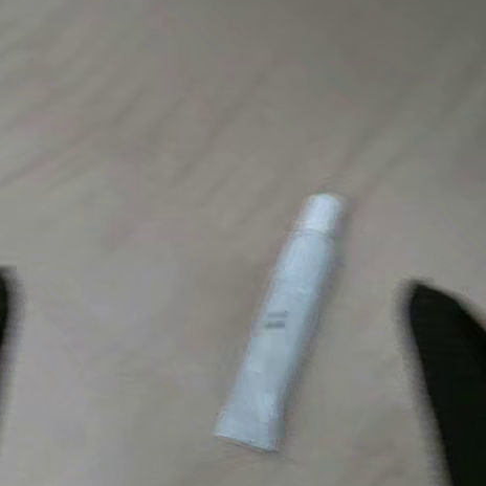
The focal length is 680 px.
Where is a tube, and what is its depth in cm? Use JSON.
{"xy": [283, 322], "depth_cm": 18.4}
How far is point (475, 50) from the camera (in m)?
0.208
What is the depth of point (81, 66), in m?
0.222
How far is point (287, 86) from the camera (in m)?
0.212
